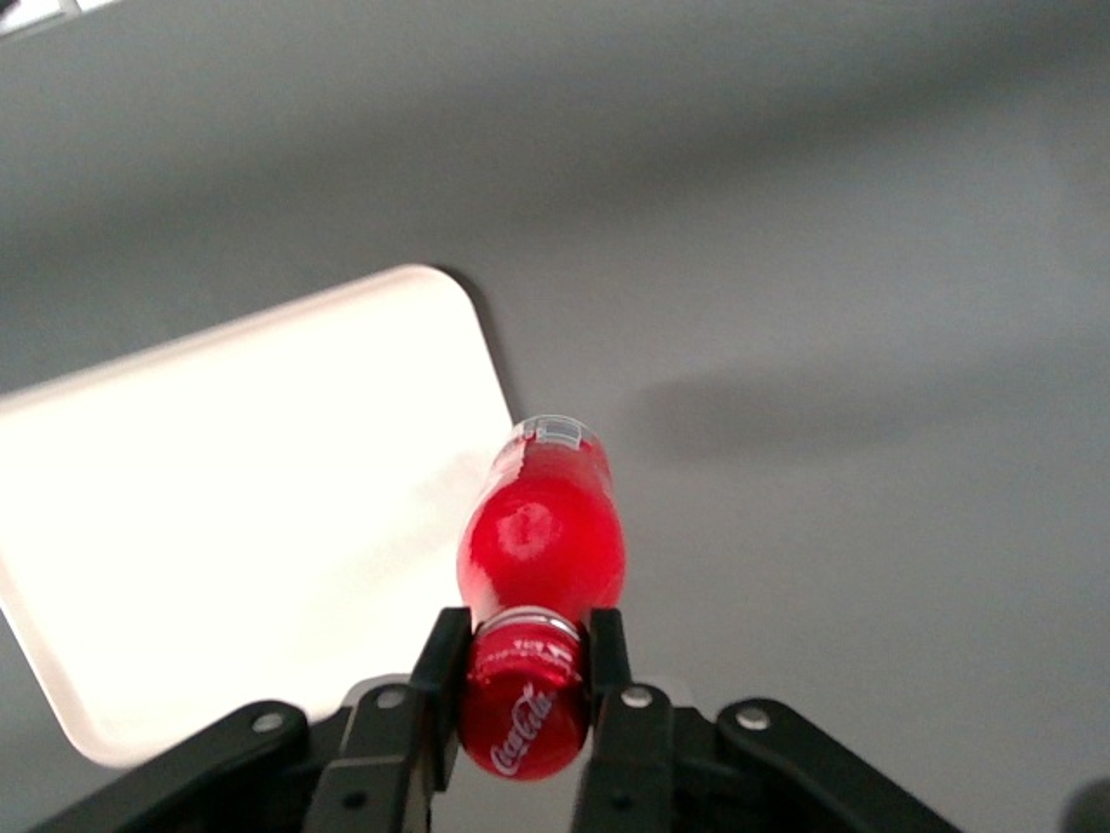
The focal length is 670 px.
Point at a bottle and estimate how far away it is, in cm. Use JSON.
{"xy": [541, 550], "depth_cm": 16.2}
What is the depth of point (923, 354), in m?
0.390
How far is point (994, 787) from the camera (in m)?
0.448
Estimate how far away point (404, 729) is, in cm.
10.2
